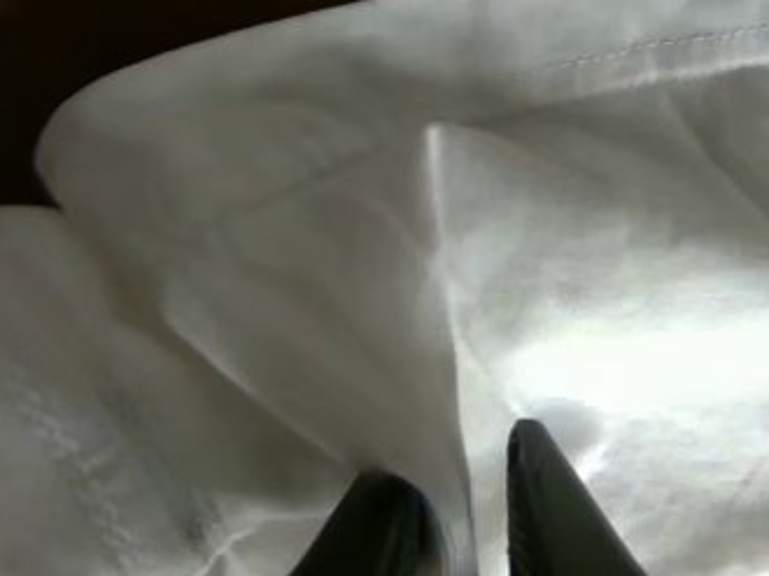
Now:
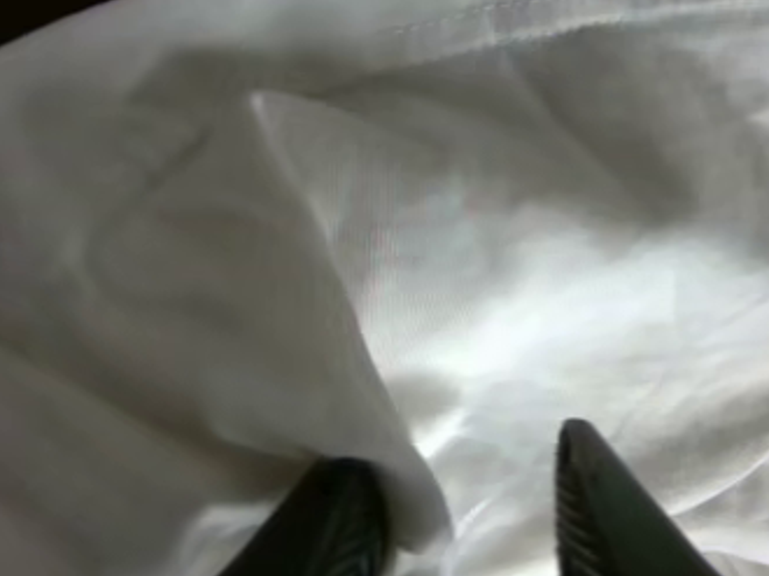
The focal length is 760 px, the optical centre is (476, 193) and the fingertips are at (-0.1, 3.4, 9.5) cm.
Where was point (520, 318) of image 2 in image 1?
[669, 356]
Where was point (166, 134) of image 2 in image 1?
[340, 141]
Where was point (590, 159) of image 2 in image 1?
[745, 200]
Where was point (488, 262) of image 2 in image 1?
[645, 297]
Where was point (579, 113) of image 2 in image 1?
[734, 153]
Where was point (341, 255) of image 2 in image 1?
[502, 279]
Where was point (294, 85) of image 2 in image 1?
[464, 113]
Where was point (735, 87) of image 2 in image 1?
out of view
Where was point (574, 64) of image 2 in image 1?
[732, 103]
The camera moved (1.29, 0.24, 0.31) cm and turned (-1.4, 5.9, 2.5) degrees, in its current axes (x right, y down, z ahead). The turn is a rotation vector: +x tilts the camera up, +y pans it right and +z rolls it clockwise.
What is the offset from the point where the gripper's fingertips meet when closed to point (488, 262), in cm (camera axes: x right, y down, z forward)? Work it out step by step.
In image 1: (645, 297)
Lens distortion: small
With the camera's turn undone = (645, 297) rotated by (1.4, -5.9, -2.5) degrees = (568, 271)
Shift in x = 568 − 488 = 80 px
Pixels from centre = 568 − 476 = 92 px
Depth = (focal length × move right − pixels from centre × move ahead) / shift = (760 × 1.29 − 92 × 0.31) / 80 = (980.4 − 28.52) / 80 = 951.88 / 80 = 11.9 cm
Right of the camera = (x − centre x) × depth / focal length = (488 − 476) × 11.9 / 760 = 0.2 cm
Down from the camera = (y − centre y) × depth / focal length = (262 − 193) × 11.9 / 760 = 1.1 cm
From the fingertips = (right, down, depth) − fingertips = (0.2, 1.1, 11.9) − (-0.1, 3.4, 9.5) = (0.3, -2.3, 2.4) cm
Between the fingers? no
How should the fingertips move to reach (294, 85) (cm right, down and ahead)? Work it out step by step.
In image 1: (464, 113)
Lens distortion: small
With the camera's turn undone = (464, 113) rotated by (1.4, -5.9, -2.5) degrees = (381, 96)
Shift in x = 381 − 294 = 87 px
Pixels from centre = 381 − 476 = -95 px
Depth = (focal length × move right − pixels from centre × move ahead) / shift = (760 × 1.29 − (-95) × 0.31) / 87 = (980.4 − (-29.45)) / 87 = 1009.85 / 87 = 11.6 cm
Right of the camera = (x − centre x) × depth / focal length = (294 − 476) × 11.6 / 760 = -2.8 cm
Down from the camera = (y − centre y) × depth / focal length = (85 − 193) × 11.6 / 760 = -1.6 cm
From the fingertips = (right, down, depth) − fingertips = (-2.8, -1.6, 11.6) − (-0.1, 3.4, 9.5) = (-2.7, -5.0, 2.1) cm
Between the fingers? no
